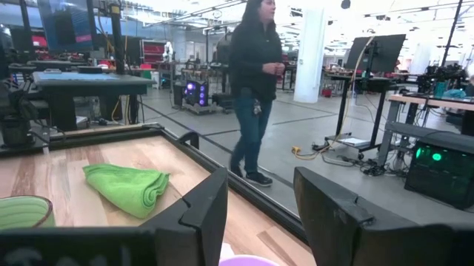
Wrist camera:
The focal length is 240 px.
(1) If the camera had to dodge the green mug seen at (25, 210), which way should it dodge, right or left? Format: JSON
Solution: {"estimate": "right"}
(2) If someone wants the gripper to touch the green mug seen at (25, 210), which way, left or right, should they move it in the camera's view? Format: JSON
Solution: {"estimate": "left"}
